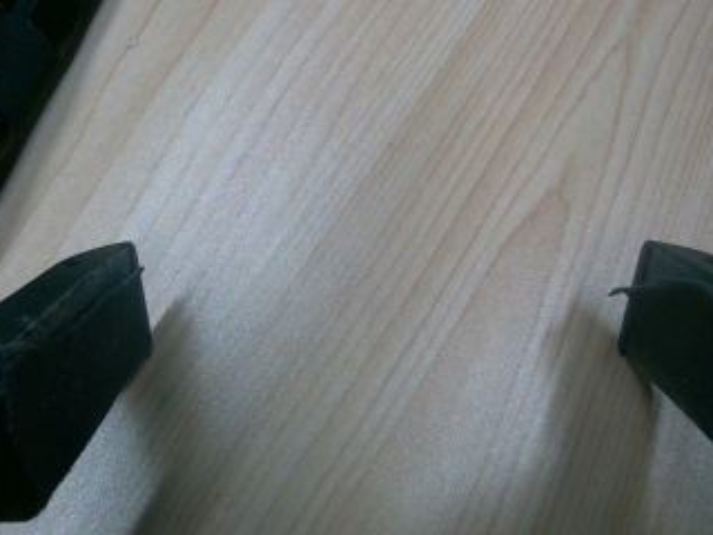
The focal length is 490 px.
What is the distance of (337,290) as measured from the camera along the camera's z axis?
100 mm

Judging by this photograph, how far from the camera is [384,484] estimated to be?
0.086 meters

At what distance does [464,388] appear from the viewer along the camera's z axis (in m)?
0.093

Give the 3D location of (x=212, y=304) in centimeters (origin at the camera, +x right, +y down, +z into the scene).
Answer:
(-2.9, 0.7, 9.8)

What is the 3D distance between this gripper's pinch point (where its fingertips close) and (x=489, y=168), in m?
0.033

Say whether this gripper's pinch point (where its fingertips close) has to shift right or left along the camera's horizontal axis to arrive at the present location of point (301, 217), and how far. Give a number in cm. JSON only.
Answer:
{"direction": "left", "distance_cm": 2.0}

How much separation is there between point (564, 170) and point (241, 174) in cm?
7.5

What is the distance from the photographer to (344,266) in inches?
4.01

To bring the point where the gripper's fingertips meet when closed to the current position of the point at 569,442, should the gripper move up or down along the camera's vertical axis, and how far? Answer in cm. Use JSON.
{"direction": "down", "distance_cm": 3.0}

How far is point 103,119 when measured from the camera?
0.116 metres

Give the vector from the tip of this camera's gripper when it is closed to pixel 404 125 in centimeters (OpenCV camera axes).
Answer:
(0.3, -3.6, 0.5)

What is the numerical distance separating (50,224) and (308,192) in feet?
0.187

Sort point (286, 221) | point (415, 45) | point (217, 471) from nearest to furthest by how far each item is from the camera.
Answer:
point (217, 471) < point (286, 221) < point (415, 45)

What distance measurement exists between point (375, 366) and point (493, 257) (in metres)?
0.035

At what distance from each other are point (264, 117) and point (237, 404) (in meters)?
0.068

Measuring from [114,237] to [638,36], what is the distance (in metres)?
0.142

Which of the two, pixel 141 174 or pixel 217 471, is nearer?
pixel 217 471

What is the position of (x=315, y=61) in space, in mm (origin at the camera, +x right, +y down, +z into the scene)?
(-11, -53, 125)

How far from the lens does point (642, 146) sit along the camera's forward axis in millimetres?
116

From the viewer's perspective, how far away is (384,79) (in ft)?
0.402

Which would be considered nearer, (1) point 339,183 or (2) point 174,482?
(2) point 174,482

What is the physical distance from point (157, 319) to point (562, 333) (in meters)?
0.082

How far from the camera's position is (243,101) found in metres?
0.119

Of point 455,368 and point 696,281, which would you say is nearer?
point 696,281

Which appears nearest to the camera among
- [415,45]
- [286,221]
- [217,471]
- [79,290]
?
[79,290]

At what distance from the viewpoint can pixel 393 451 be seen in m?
0.088

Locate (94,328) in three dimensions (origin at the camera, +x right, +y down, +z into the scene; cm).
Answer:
(-3.7, 0.9, 6.8)
